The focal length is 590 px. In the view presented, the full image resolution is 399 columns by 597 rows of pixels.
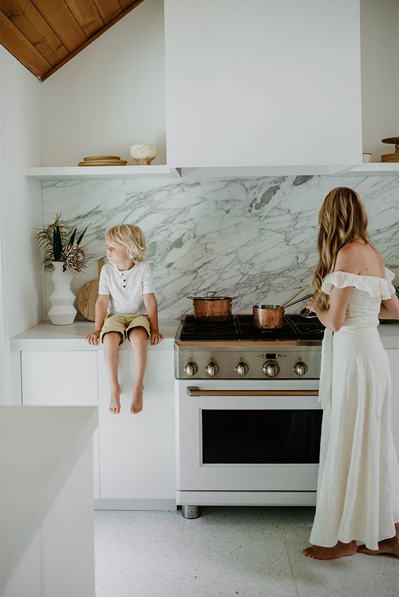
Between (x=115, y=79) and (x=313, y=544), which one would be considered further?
(x=115, y=79)

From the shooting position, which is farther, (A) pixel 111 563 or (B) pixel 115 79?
(B) pixel 115 79

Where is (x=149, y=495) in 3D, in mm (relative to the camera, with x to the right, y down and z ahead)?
(-245, 964, 2881)

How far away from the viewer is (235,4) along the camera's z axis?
274cm

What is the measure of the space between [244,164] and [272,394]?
109 cm

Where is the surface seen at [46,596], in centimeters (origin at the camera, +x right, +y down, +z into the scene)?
(-27, 52, 103)

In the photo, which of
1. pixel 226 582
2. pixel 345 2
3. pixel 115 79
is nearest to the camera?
pixel 226 582

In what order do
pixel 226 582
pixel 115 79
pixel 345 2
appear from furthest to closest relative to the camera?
pixel 115 79
pixel 345 2
pixel 226 582

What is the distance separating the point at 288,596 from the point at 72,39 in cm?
285

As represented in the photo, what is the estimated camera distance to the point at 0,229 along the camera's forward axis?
2.69 metres

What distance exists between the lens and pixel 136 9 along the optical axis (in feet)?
10.8

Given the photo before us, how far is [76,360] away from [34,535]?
200cm

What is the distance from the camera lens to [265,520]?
283 centimetres

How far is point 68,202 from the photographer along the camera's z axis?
340 cm

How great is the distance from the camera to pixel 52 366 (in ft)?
9.34

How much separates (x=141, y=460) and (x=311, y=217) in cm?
163

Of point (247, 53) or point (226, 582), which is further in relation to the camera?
point (247, 53)

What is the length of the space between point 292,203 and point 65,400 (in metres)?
1.65

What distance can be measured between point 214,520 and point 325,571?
2.05 feet

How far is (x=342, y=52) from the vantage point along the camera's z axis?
2.75 meters

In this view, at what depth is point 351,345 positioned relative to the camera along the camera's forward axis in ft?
7.87

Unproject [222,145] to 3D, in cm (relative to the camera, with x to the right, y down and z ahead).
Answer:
(11, -73, 280)

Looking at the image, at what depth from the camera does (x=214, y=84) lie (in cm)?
278
